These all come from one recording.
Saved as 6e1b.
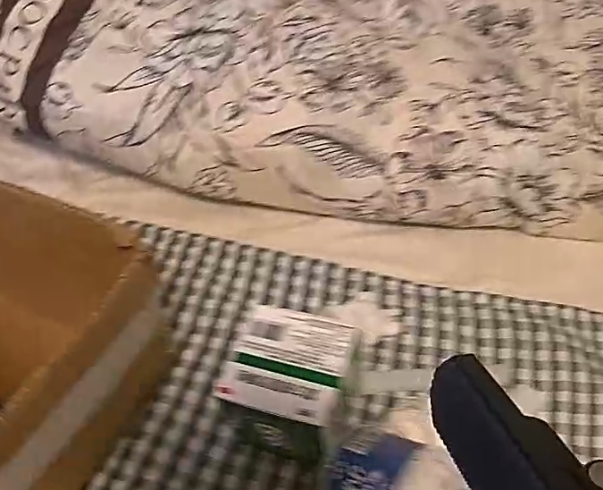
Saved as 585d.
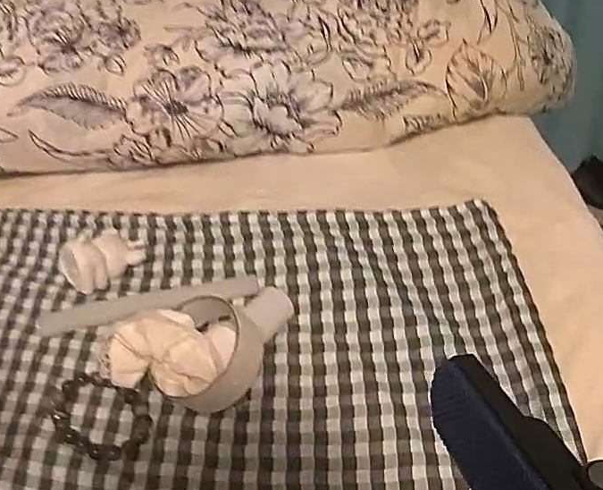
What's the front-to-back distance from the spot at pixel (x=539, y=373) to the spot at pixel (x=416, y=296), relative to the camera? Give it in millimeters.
75 millimeters

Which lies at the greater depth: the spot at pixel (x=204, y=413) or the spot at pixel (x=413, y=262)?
the spot at pixel (x=413, y=262)

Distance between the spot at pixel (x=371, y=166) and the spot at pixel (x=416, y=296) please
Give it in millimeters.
205 millimeters

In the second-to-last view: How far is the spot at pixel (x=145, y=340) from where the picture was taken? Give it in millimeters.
372 millimeters

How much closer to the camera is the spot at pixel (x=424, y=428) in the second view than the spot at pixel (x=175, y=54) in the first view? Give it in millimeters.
198 millimeters

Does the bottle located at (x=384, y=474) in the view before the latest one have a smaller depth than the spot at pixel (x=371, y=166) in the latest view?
yes

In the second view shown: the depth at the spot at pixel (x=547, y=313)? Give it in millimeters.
447 millimeters

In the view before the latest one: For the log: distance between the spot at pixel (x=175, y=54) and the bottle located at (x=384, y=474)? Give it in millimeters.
473 millimeters

